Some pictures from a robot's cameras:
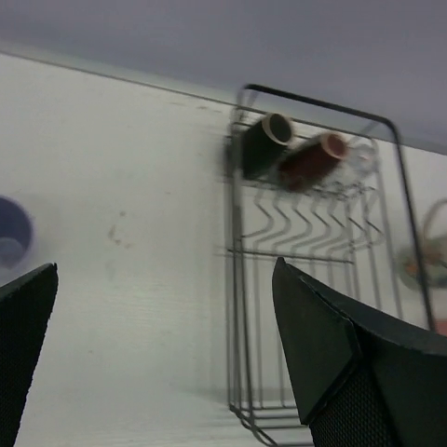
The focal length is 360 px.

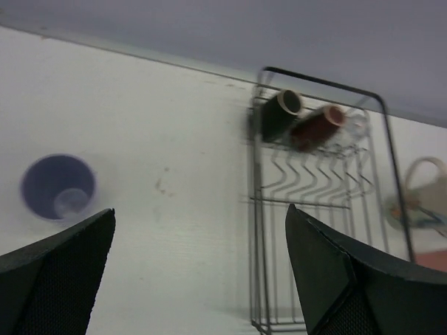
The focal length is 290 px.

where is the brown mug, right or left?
right
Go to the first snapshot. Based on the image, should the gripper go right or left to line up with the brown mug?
right
